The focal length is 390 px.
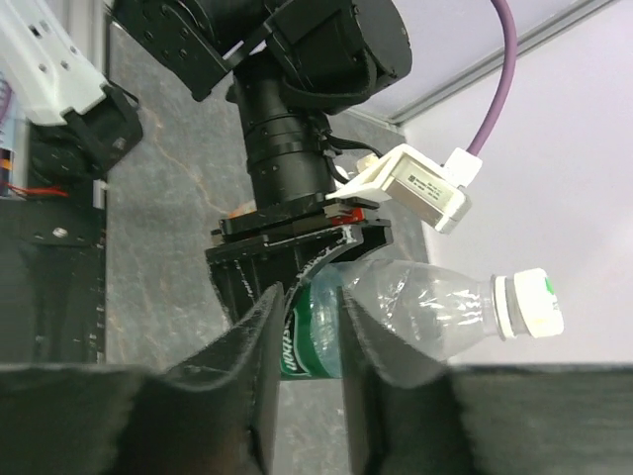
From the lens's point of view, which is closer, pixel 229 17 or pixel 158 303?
pixel 229 17

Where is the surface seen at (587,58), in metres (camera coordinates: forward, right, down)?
(0.737, 0.524, -0.346)

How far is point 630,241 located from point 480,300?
67.7 cm

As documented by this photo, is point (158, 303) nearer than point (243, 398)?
No

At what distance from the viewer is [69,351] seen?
420mm

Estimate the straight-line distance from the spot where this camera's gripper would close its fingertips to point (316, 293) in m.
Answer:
0.09

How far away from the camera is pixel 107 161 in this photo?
1.211 ft

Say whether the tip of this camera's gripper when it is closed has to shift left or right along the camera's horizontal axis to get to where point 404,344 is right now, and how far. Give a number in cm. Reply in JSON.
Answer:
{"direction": "right", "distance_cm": 2.2}

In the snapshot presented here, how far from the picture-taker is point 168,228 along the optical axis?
20.97 inches

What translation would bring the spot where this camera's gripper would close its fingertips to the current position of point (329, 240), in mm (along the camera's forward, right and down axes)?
(61, 10, -19)

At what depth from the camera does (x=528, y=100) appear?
2.669ft

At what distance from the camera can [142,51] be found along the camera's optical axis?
0.58m

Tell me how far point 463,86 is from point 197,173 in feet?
2.23

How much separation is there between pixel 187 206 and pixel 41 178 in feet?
0.59

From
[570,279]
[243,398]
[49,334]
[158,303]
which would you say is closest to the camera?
[243,398]

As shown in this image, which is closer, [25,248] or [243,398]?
[243,398]

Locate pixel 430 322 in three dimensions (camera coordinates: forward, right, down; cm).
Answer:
(19.6, 5.9, 4.3)

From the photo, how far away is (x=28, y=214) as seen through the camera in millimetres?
421

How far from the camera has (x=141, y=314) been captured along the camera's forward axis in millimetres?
481

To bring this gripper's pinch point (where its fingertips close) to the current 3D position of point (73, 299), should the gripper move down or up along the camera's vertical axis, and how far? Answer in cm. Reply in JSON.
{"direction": "down", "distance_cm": 4.8}

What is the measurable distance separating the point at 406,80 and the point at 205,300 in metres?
0.70

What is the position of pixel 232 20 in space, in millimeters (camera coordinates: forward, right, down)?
(220, -47, -125)

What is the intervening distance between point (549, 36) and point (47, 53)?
87.6 centimetres

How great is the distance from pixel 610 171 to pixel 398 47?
2.255 feet

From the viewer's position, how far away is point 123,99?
376mm

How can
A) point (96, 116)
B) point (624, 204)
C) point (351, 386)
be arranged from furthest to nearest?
point (624, 204), point (96, 116), point (351, 386)

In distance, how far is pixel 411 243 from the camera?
0.91 metres
